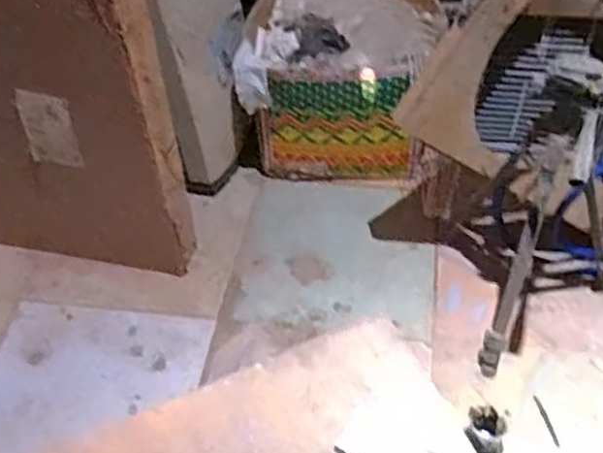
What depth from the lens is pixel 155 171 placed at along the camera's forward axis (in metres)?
1.26

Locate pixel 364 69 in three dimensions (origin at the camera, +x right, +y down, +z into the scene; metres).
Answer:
(0.121, -0.298, 1.307)

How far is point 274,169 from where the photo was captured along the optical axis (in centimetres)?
150.2

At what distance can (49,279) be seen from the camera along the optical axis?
1.36 meters

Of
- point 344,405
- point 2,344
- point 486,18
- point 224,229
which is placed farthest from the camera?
point 224,229

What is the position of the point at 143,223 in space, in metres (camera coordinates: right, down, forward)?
(-0.307, -0.006, 1.352)

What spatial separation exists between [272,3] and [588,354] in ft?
3.13

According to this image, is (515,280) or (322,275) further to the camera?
(322,275)

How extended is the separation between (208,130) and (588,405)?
2.911 ft

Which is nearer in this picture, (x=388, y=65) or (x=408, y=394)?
(x=408, y=394)

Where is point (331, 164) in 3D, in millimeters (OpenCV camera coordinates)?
(64, -134, 1481)

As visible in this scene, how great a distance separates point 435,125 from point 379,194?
0.39m

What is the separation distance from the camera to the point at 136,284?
1358mm

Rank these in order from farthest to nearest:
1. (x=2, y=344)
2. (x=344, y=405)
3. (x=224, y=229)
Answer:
1. (x=224, y=229)
2. (x=2, y=344)
3. (x=344, y=405)

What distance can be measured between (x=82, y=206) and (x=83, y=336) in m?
0.26

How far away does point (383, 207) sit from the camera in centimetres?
145.7

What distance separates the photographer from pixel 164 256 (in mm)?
1372

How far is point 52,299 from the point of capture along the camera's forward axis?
132.4 centimetres

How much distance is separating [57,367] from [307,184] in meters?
0.61

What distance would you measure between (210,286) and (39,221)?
39.6 cm

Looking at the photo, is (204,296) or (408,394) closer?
(408,394)

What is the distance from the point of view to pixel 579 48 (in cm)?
113.6

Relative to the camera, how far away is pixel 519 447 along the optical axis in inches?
42.96
